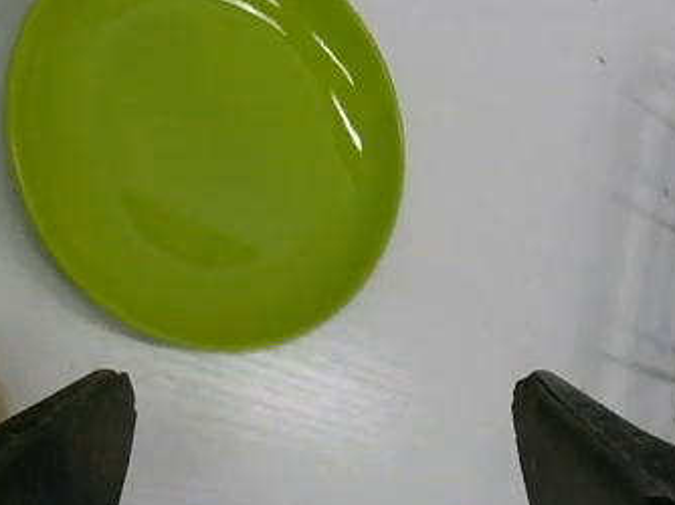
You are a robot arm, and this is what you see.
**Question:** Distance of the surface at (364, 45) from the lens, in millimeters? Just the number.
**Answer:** 313

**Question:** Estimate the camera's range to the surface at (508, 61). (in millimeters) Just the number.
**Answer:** 382

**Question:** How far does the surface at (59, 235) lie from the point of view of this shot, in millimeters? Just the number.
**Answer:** 247

